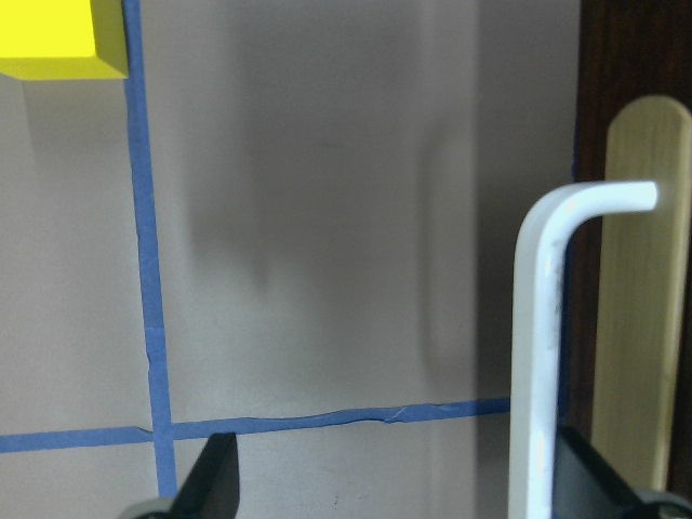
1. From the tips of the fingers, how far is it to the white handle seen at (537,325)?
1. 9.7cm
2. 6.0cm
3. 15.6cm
2
